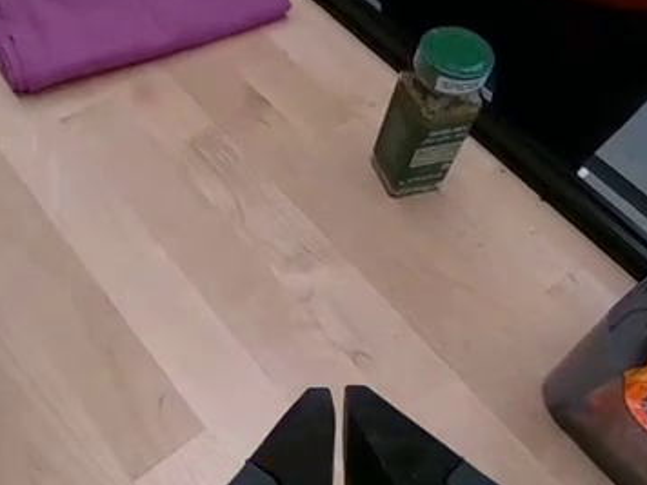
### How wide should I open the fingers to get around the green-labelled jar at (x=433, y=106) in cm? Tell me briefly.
Just about 5 cm.

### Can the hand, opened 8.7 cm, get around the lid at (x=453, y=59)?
Yes.

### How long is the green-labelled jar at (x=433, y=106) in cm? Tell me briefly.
My estimate is 11 cm.

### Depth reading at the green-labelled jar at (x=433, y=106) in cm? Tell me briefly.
Close to 35 cm.

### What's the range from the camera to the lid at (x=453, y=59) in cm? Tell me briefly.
Its depth is about 33 cm.

